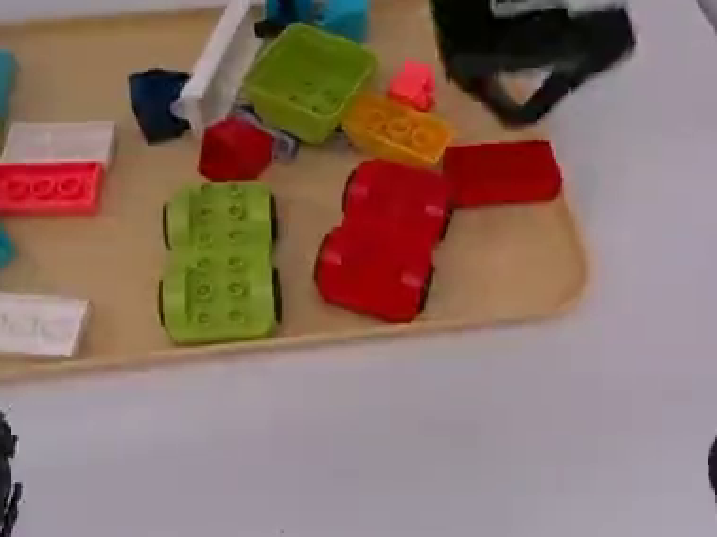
If a robot asked for the rightmost of the red car at column 369, row 271 and the red block at column 513, row 171 picked the red car at column 369, row 271, did it make a mistake?
Options: yes | no
-> yes
If a tool sits on the left side of the red block at column 513, row 171 in the camera's view and pushes it sideways, will the red block at column 513, row 171 move away from the gripper?
Options: yes | no
-> yes
With y pointing up, when moving the mouse from the red block at column 513, row 171 to the red car at column 369, row 271, is the vertical offset negative or positive?
Options: negative | positive
-> negative
Would moving the green car at column 218, row 295 a bit to the right, as the camera sees it, bring it sideways closer to the red car at column 369, row 271?
Options: yes | no
-> yes
If the photo is rotated 90 degrees clockwise, which ends up farther left: the green car at column 218, row 295 or the red block at column 513, row 171?
Options: the green car | the red block
-> the green car
Taking x to grow rightward, would the offset dx = x_object - x_centre for the green car at column 218, row 295 be positive or negative?
Options: positive | negative
-> negative
